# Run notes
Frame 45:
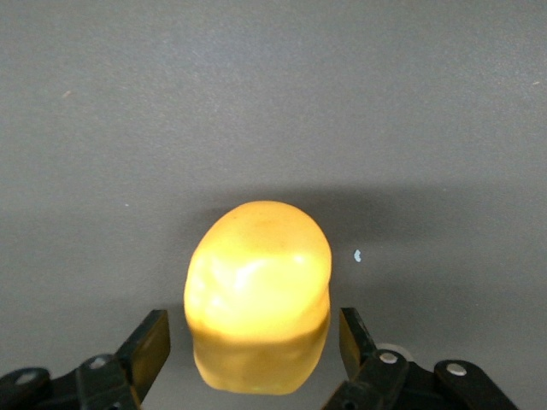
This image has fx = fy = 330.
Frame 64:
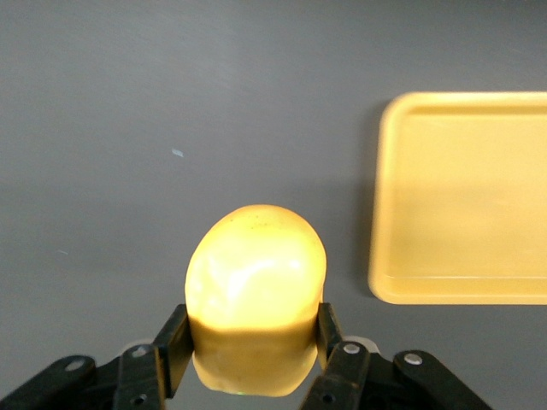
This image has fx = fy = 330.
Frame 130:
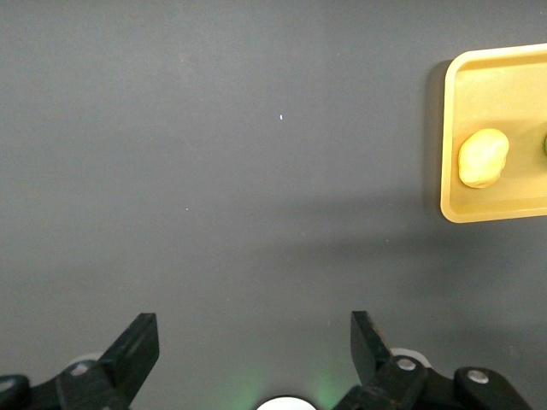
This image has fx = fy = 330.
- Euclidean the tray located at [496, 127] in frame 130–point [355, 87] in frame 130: 9.5 inches.
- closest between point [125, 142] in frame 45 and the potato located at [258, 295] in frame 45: The potato located at [258, 295] in frame 45.
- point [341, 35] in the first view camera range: 6.4 inches.
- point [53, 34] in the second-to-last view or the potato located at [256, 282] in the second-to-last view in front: The potato located at [256, 282] in the second-to-last view.
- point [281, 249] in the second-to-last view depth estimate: 5.6 inches.
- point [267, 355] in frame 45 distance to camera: 5.5 inches.
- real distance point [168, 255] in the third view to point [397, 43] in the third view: 20.1 inches.
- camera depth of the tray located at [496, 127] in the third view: 20.9 inches.
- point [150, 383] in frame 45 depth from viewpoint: 5.1 inches.
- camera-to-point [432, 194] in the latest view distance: 22.1 inches.
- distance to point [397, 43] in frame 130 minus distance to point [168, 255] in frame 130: -3.4 inches.
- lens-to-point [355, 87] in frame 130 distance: 20.3 inches.
